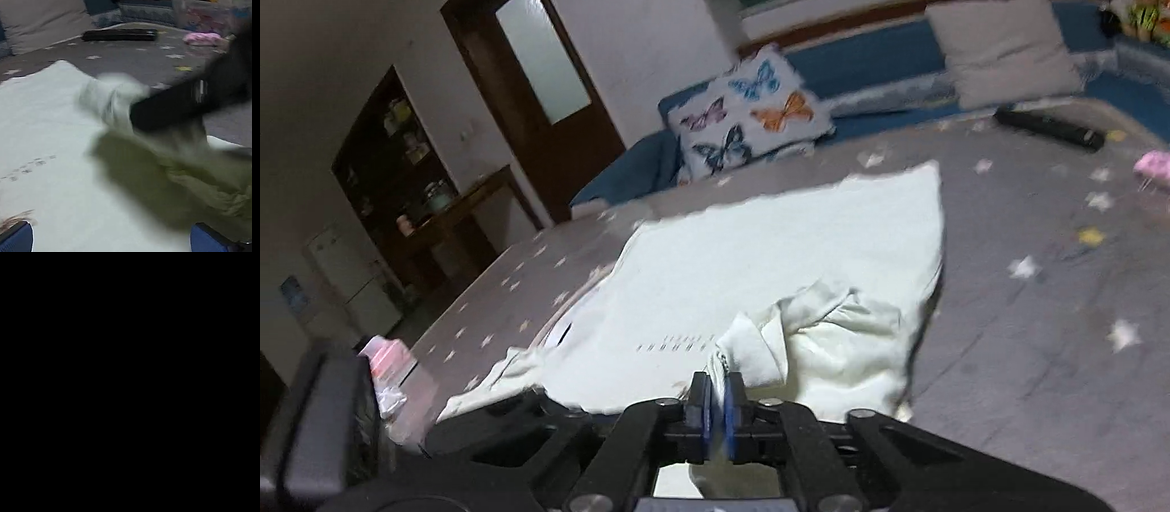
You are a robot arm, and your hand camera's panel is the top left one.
Query: Looking at this photo, what's the depth of the point at column 200, row 226 (cm)? Answer in a sentence.
Result: Measured from the camera, the point at column 200, row 226 is 12.8 cm away.
Query: For the log: distance between the point at column 54, row 10 and the point at column 9, row 151 (cm)? Answer in a sentence.
Result: Taking depth into account, the point at column 54, row 10 and the point at column 9, row 151 are 172.5 cm apart.
Query: Give an estimate of the distance between the point at column 200, row 226 and the point at column 82, row 72. I need it in cm. Answer in a sentence.
Result: The actual distance between the point at column 200, row 226 and the point at column 82, row 72 is close to 35.9 cm.
Query: How far does the point at column 54, row 10 lie from the point of view of this shot (cm)? Answer in a sentence.
Result: The point at column 54, row 10 is at a depth of 176.6 cm.
Query: Is distance camera to the point at column 82, row 72 smaller than 20 cm?
Result: no
Query: which of the point at column 63, row 7 and the point at column 51, row 201 does the camera see from farther away
Answer in a sentence.
Result: Measured from the camera, the farther of the point at column 63, row 7 and the point at column 51, row 201 is the point at column 63, row 7.
Query: does the camera sit more than 70 cm from the point at column 110, row 58
Result: no
Query: Let me know the depth of the point at column 9, row 151. I need it in cm. Answer in a sentence.
Result: In camera coordinates, the point at column 9, row 151 has a depth of 27.2 cm.
